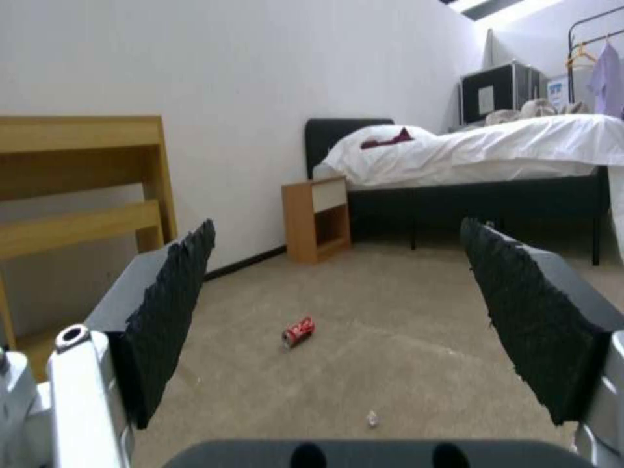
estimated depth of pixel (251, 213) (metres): 2.53
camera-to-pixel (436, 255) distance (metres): 2.04
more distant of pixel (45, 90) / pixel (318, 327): pixel (45, 90)
